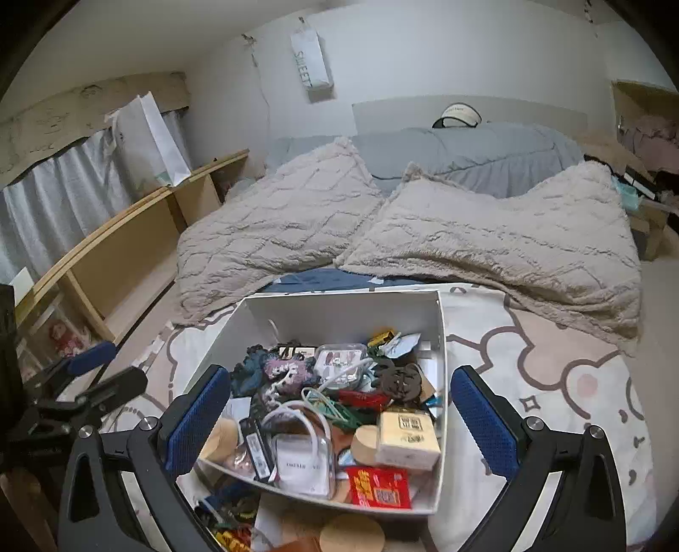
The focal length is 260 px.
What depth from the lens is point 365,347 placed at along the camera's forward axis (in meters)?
0.354

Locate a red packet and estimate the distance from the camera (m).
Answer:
(378, 486), 0.200 m

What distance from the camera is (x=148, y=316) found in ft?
2.093

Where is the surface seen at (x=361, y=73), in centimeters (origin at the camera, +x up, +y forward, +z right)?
(91.9, 81.3, 8.2)

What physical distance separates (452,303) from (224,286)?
19.54 inches

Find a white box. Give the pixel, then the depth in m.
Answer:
(331, 308), 0.380 m

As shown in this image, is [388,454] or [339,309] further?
[339,309]

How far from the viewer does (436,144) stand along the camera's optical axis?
2.297 feet

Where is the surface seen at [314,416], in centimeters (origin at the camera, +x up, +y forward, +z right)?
(-13.4, 26.1, -2.9)

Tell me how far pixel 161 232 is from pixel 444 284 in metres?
1.119

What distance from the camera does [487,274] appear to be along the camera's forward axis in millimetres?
421

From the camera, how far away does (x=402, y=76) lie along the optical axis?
790 millimetres

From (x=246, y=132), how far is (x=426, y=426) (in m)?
1.376

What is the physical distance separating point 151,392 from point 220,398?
461 millimetres

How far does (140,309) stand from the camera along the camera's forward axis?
2.072ft

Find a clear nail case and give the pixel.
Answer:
(340, 361)

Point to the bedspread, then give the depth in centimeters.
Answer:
(552, 374), 27.5 centimeters

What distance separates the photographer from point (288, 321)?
1.367 ft

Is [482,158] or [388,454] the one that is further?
[482,158]

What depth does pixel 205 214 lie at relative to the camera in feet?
3.286

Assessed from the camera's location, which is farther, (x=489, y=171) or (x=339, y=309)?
(x=489, y=171)

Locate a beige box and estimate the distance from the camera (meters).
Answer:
(408, 433), 0.200 meters
